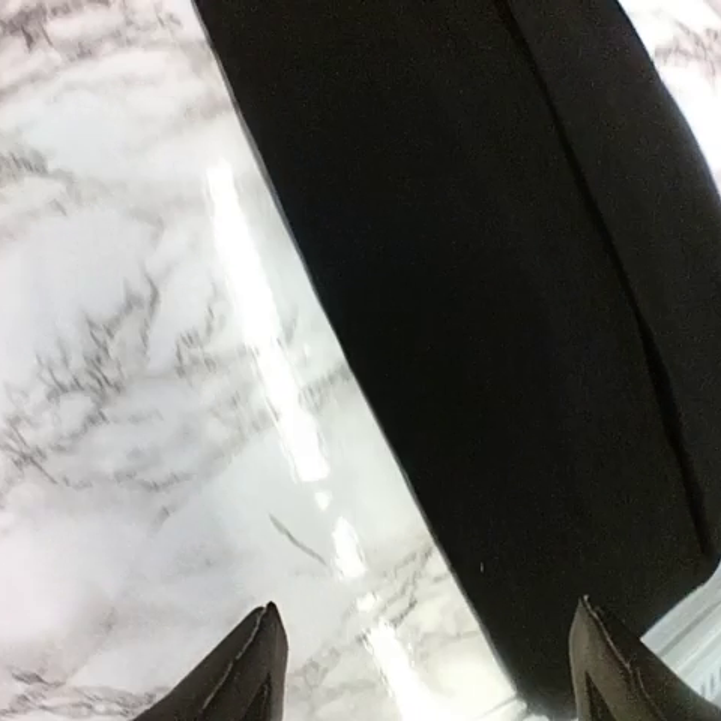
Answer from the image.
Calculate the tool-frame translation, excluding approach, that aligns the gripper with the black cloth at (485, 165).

right: 0.028 meters, up: 0.081 meters

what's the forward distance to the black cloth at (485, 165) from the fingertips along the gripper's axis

roughly 0.182 meters

